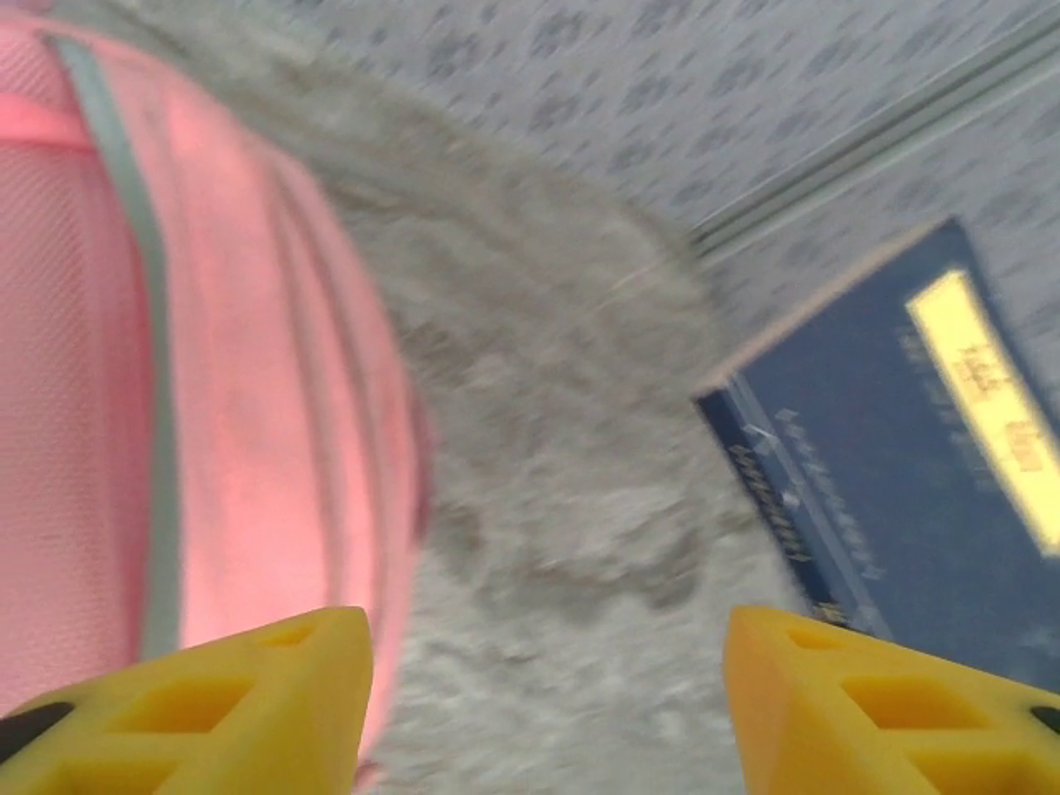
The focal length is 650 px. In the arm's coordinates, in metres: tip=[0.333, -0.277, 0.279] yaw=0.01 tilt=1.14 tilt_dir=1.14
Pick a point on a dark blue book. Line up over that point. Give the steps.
Dark blue book: pixel (928, 464)
Where the gripper would land: (110, 721)
Error right in the picture ≈ 0.129 m
Error up in the picture ≈ 0.060 m
Picture right, in the arm's axes = (cos(yaw), sin(yaw)) = (cos(0.01), sin(0.01)) = (1.000, 0.010)
Picture up, in the arm's axes = (-sin(yaw), cos(yaw)) = (-0.010, 1.000)
Move = error right × picture right + error up × picture up = 0.129 × (1.000, 0.010) + 0.060 × (-0.010, 1.000) = (0.128, 0.061) m
New position = tip + move = (0.333, -0.277) + (0.128, 0.061) = (0.461, -0.216) m
Distance to move = √(0.128² + 0.061²) = 0.142 m
Already lined up (within 0.02 m)? 0.142 ≥ 0.02, so no
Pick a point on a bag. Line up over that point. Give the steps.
Bag: pixel (100, 414)
Where the gripper would land: (110, 721)
Error right in the picture ≈ -0.053 m
Error up in the picture ≈ 0.061 m
Picture right, in the arm's axes = (cos(yaw), sin(yaw)) = (cos(0.01), sin(0.01)) = (1.000, 0.010)
Picture up, in the arm's axes = (-sin(yaw), cos(yaw)) = (-0.010, 1.000)
Move = error right × picture right + error up × picture up = -0.053 × (1.000, 0.010) + 0.061 × (-0.010, 1.000) = (-0.054, 0.060) m
New position = tip + move = (0.333, -0.277) + (-0.054, 0.060) = (0.279, -0.217) m
Distance to move = √((-0.054)² + 0.060²) = 0.081 m
Already lined up (within 0.02 m)? 0.081 ≥ 0.02, so no
